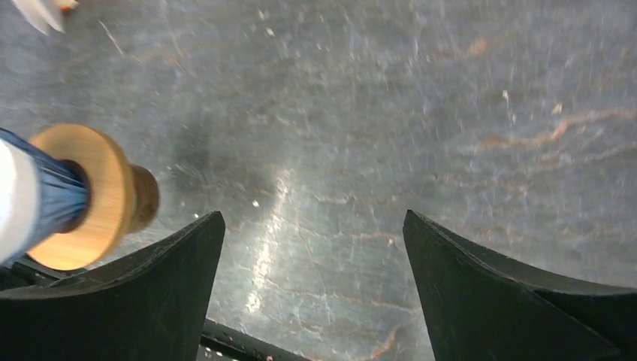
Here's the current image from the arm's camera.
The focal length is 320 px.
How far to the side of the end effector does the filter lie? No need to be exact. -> Looks like 171 mm left.
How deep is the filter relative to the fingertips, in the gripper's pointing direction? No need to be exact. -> The filter: 44 mm.
